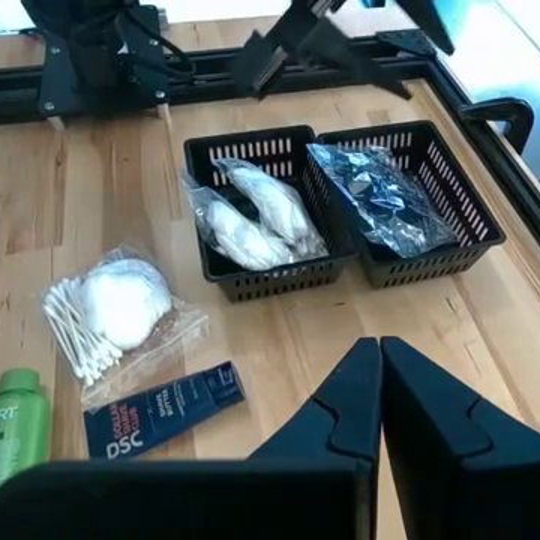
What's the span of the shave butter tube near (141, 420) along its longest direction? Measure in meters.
0.102 m.
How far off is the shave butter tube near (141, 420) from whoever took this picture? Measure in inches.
12.2 in.
